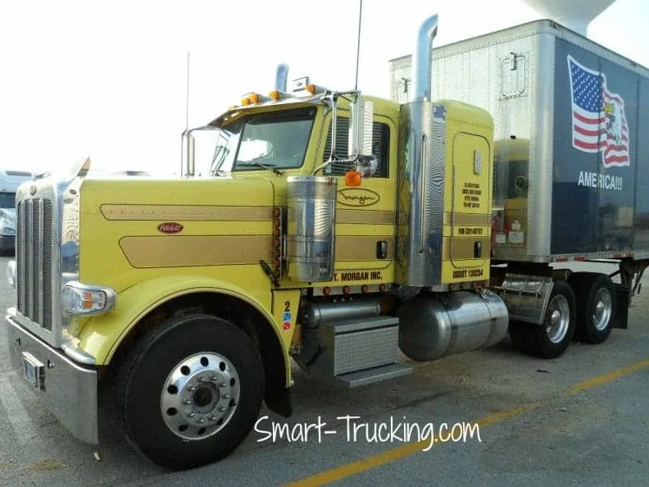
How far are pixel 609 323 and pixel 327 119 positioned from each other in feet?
18.4

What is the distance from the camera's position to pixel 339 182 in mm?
5031

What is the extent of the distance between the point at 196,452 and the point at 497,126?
5004 millimetres

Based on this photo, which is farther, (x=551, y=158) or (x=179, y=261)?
(x=551, y=158)

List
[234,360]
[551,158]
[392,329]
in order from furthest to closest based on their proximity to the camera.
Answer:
1. [551,158]
2. [392,329]
3. [234,360]

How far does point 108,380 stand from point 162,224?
3.58ft

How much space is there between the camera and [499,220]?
7.10 metres

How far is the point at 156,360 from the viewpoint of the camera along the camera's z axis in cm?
385

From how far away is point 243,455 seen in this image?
4.31 meters

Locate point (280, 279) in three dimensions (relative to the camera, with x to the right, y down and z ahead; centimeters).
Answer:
(-34, 28, 476)

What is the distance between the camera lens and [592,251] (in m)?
7.74

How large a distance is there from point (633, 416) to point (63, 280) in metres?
4.66

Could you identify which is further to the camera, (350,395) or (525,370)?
(525,370)

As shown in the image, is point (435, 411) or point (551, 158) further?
point (551, 158)

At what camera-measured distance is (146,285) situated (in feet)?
13.1

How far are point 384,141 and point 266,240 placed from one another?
4.94ft

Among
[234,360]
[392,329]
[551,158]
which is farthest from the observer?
[551,158]

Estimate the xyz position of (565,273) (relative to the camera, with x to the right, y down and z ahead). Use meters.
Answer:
(3.05, 0.38, 7.78)

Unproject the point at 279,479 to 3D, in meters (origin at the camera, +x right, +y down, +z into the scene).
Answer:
(-0.29, 1.51, 3.93)

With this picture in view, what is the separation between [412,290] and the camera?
19.3ft

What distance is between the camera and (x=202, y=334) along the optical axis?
13.3 feet

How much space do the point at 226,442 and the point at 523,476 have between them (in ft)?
6.47

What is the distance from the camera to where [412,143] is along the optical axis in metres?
5.44
